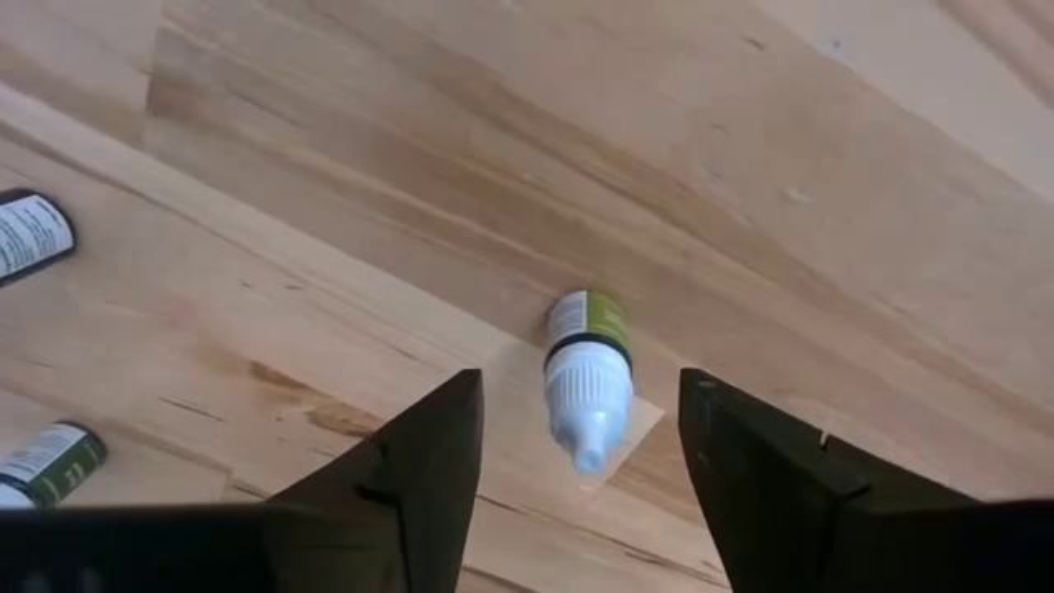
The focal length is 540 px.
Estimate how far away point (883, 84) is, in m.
0.102
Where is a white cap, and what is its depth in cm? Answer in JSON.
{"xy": [587, 369], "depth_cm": 10.2}
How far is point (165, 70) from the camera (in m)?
0.114
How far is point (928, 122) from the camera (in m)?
0.104
